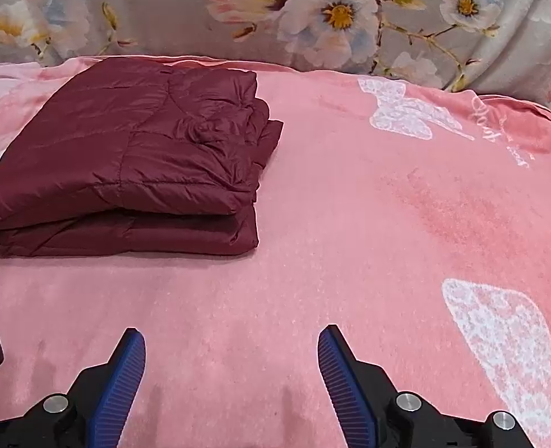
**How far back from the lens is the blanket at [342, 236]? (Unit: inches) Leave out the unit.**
11.2

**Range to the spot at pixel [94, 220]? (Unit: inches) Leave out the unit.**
9.2

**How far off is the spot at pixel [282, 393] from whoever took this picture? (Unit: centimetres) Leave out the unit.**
17.3

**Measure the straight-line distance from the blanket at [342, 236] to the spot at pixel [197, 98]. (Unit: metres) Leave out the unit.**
0.186

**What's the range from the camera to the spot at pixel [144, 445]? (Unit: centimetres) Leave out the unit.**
13.9

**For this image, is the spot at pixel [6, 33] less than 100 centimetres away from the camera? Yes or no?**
yes

